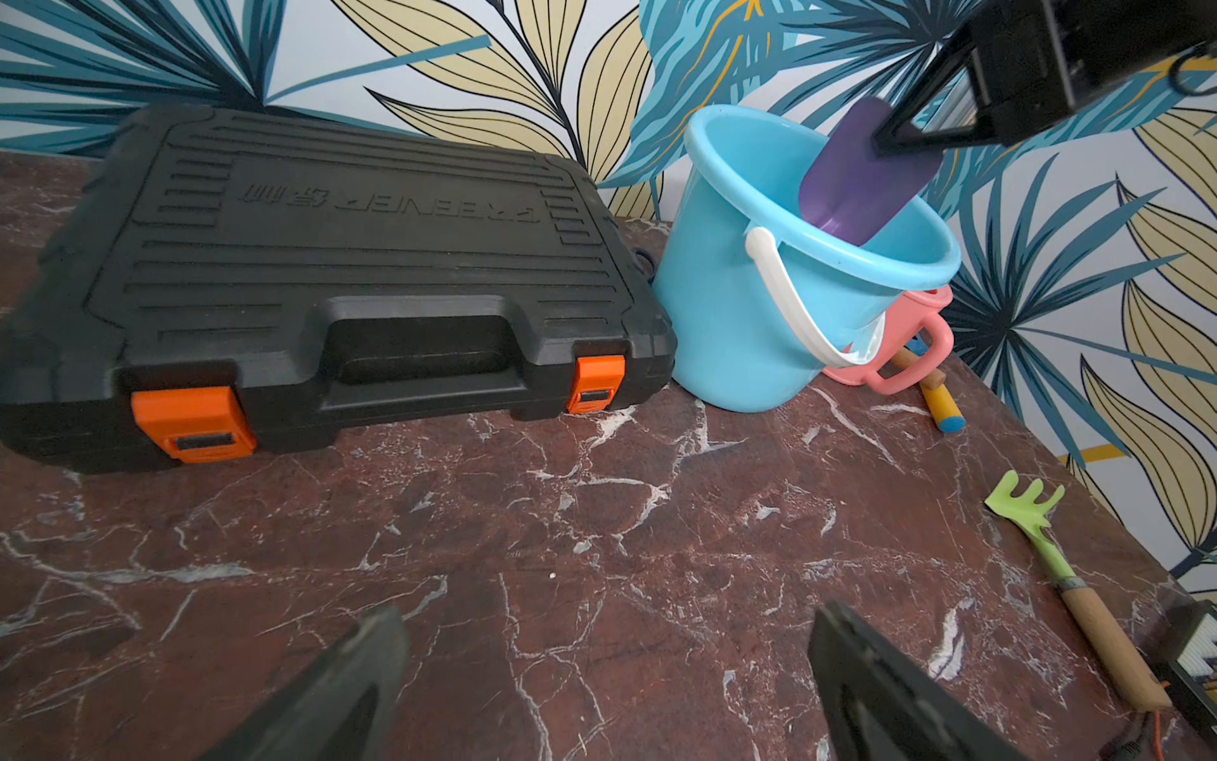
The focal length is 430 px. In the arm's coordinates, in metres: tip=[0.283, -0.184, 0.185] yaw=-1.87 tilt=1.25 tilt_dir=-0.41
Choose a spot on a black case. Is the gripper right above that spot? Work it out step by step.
Black case: at (365, 276)
Spot straight below the gripper: (498, 727)
Offset right in the image ≈ -0.129 m
Offset up in the image ≈ 0.202 m
Image right, in the arm's axes = (cos(yaw), sin(yaw)) = (cos(-1.87), sin(-1.87)) = (-0.295, -0.956)
Image up, in the arm's axes = (-sin(yaw), cos(yaw)) = (0.956, -0.295)
Move = offset right * image right + offset up * image up = -0.129 * (-0.295, -0.956) + 0.202 * (0.956, -0.295) = (0.231, 0.064) m
New position = tip + move = (0.283, -0.184) + (0.231, 0.064) = (0.514, -0.120) m
Distance to move = sqrt(0.231^2 + 0.064^2) = 0.240 m
Lined up (within 0.02 m)? 0.240 >= 0.02, so no
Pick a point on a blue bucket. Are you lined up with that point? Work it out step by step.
Blue bucket: at (771, 294)
Spot straight below the gripper: (498, 727)
Offset right in the image ≈ 0.114 m
Offset up in the image ≈ 0.188 m
Image right, in the arm's axes = (cos(yaw), sin(yaw)) = (cos(-1.87), sin(-1.87)) = (-0.295, -0.956)
Image up, in the arm's axes = (-sin(yaw), cos(yaw)) = (0.956, -0.295)
Move = offset right * image right + offset up * image up = 0.114 * (-0.295, -0.956) + 0.188 * (0.956, -0.295) = (0.146, -0.164) m
New position = tip + move = (0.283, -0.184) + (0.146, -0.164) = (0.429, -0.348) m
Distance to move = sqrt(0.146^2 + (-0.164)^2) = 0.220 m
Lined up (within 0.02 m)? 0.220 >= 0.02, so no
